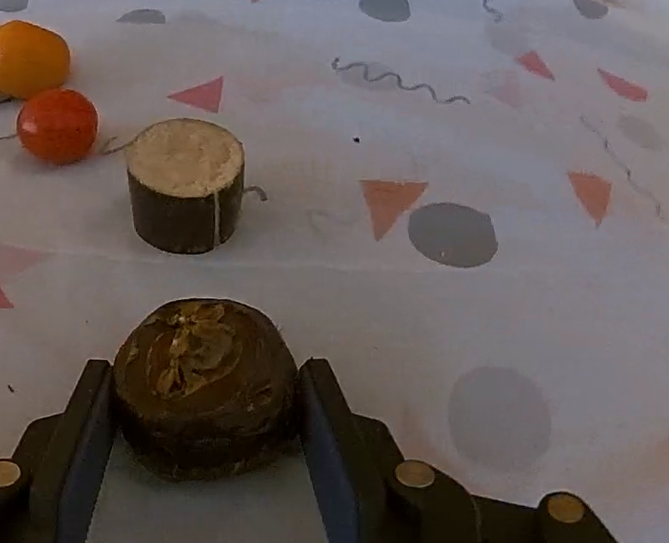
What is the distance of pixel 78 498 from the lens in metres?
0.074

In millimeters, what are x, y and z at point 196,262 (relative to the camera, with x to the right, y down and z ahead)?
(-40, -2, 148)

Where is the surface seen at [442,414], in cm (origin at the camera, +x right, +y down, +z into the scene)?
(2.8, 3.5, 12.7)

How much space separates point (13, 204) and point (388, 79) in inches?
6.60

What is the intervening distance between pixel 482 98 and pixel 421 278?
0.118 m

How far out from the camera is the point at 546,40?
275mm

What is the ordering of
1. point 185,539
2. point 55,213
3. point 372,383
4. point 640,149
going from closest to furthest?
point 185,539 → point 372,383 → point 55,213 → point 640,149

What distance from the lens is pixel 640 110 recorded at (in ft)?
0.819

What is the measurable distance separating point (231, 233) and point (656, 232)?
0.165m

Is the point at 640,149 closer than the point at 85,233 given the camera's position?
No

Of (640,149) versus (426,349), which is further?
(640,149)

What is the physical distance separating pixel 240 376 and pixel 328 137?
11.9cm

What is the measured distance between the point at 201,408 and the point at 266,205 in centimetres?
8.6

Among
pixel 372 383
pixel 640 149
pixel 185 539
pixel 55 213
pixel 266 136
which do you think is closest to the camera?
pixel 185 539

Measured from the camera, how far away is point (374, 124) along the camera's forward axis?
0.205 metres

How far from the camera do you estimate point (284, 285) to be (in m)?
0.147

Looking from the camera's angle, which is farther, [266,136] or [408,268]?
[266,136]

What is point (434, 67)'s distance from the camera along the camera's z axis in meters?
0.242

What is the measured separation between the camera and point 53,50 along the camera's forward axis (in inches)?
7.29

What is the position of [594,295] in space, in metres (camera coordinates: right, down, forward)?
(0.086, 0.009, 0.158)

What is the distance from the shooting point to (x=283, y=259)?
15.3 cm

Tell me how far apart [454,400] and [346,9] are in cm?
22.5

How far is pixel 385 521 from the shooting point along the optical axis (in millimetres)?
74
